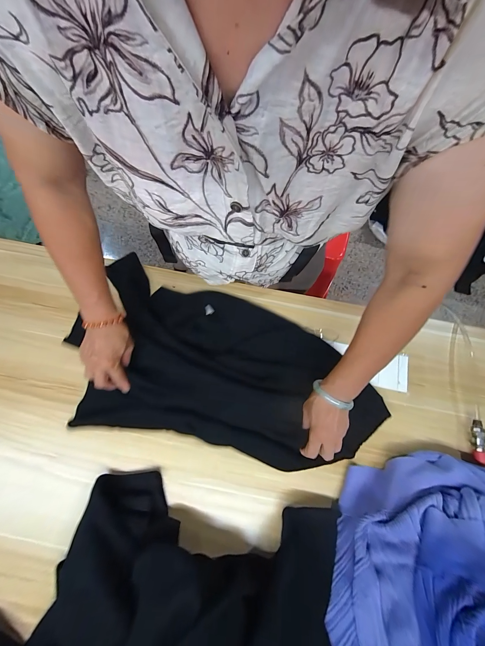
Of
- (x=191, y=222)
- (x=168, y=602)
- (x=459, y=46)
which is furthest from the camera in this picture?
(x=168, y=602)

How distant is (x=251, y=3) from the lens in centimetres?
13.1

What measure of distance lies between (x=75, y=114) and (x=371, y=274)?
1.44 m

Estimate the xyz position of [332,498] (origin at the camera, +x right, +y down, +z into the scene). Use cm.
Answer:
(16.4, 32.2, 46.0)

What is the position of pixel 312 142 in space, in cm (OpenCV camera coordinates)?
(5.3, -13.7, 19.0)

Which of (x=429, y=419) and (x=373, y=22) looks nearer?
(x=373, y=22)

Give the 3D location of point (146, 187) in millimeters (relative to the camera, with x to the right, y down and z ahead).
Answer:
(-94, -133, 247)

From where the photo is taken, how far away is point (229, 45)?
0.15m

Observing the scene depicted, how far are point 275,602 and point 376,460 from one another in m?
0.28

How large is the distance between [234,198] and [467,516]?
58.9cm

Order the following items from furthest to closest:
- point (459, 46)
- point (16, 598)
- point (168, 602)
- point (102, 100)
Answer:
point (16, 598)
point (168, 602)
point (102, 100)
point (459, 46)

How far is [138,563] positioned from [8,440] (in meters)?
0.32

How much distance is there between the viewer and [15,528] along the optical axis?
1.387ft

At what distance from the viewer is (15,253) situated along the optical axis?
1.972ft

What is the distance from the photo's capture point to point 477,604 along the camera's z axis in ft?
1.05

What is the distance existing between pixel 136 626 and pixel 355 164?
584 mm

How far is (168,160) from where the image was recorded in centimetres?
22.0

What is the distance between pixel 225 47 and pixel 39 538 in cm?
67.9

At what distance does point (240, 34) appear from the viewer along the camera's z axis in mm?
141

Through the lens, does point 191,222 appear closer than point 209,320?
Yes

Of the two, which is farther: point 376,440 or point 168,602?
point 376,440

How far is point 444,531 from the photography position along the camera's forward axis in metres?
0.39

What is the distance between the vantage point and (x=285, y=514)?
445 mm
